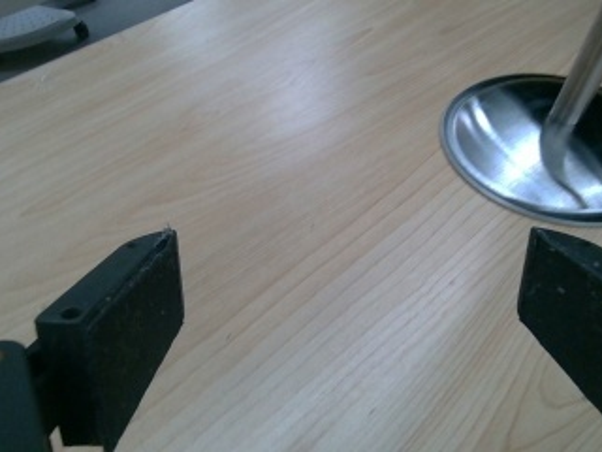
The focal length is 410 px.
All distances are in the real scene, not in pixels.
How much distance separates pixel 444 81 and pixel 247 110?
15.9 cm

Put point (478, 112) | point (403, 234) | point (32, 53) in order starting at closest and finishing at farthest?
point (403, 234) < point (478, 112) < point (32, 53)

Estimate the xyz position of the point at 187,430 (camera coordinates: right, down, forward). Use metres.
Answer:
(-0.051, 0.092, 0.185)

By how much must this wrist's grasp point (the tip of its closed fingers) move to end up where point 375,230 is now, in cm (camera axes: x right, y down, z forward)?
(3.3, -0.5, 12.9)

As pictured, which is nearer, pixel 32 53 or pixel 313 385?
pixel 313 385

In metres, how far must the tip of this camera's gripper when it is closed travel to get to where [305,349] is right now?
0.105

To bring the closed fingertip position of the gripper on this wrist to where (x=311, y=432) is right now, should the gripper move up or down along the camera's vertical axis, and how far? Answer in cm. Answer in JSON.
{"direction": "down", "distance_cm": 8.4}

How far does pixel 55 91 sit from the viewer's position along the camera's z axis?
35.9 cm

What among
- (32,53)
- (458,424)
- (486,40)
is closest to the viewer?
(458,424)

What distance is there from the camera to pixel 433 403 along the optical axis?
183 millimetres

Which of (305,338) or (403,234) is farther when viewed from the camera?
(403,234)

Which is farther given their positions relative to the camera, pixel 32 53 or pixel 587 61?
pixel 32 53

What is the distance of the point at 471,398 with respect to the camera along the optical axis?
0.600 feet

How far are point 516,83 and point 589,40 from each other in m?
0.084

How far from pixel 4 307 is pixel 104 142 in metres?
0.137

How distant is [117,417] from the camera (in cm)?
7.0

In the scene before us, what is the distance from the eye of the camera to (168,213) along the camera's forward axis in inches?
10.42

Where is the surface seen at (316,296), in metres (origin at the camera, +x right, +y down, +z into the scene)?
(0.009, 0.038, 0.220)

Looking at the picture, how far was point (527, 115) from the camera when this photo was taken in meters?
0.284

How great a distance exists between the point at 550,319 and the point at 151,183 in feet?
0.838

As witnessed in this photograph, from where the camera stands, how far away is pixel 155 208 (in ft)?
0.880

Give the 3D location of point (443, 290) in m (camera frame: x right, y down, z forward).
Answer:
(0.075, 0.034, 0.215)

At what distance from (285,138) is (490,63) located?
18.5cm

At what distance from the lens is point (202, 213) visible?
10.32 inches

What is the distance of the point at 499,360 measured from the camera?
0.191 m

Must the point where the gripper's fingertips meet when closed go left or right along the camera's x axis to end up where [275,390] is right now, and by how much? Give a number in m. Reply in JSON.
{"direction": "left", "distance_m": 0.023}

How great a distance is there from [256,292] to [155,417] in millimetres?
76
